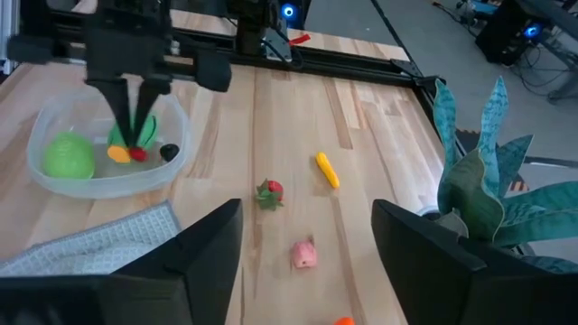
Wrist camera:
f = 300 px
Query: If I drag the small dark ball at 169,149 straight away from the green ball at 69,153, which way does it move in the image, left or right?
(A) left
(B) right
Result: (B) right
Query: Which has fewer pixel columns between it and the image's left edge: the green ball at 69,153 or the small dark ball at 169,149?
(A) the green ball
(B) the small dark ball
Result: (A) the green ball
